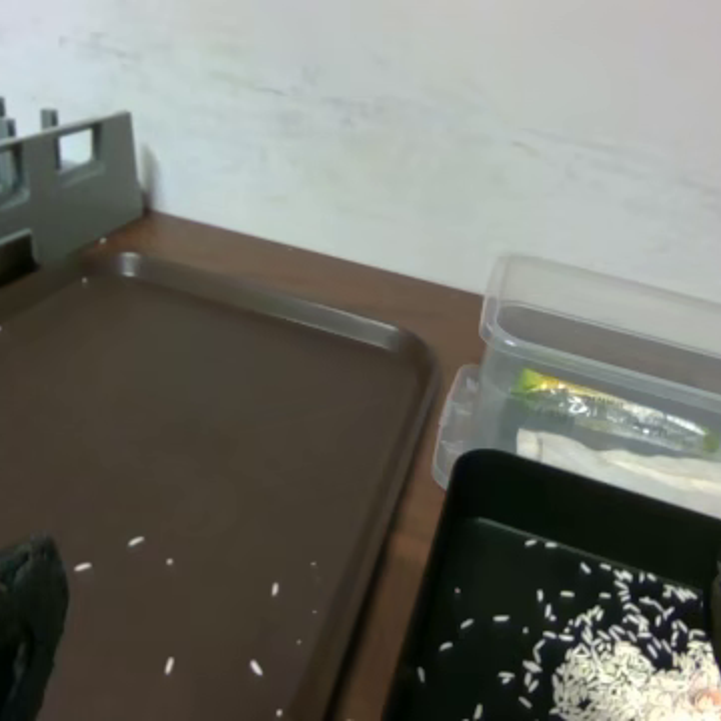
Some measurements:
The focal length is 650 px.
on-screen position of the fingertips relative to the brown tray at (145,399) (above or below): below
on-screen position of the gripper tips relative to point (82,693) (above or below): above
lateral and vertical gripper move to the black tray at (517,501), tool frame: 74 millimetres right and 144 millimetres down
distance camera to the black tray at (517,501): 348 millimetres
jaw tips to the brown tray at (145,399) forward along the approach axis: 272 millimetres
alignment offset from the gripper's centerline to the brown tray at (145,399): 141 millimetres left and 114 millimetres down
